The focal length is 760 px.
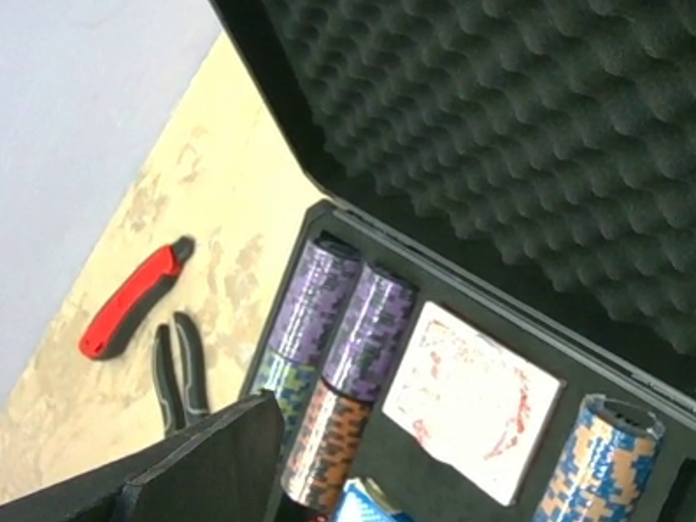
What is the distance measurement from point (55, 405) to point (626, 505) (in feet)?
2.094

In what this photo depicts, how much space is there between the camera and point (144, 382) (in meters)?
0.703

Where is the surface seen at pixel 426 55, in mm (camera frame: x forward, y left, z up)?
(311, -33, 85)

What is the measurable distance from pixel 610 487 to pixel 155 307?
482mm

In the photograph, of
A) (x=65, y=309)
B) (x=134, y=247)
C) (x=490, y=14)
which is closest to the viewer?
(x=490, y=14)

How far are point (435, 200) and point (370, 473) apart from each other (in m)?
0.153

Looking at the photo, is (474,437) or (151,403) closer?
(474,437)

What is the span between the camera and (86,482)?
0.337 feet

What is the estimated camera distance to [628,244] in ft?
0.952

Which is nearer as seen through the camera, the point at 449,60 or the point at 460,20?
the point at 460,20

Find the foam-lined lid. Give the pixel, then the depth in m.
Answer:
[577,126], 0.263 m

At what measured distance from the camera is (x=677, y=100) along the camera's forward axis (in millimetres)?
214

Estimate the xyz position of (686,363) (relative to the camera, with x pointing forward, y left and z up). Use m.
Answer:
(0.300, -0.141, -0.044)

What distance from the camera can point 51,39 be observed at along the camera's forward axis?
2.079 ft

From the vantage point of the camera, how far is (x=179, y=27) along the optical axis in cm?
66.5

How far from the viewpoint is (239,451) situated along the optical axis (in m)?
0.131

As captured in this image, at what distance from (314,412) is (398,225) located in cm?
11.4

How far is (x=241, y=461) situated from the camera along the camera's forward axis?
0.433 feet
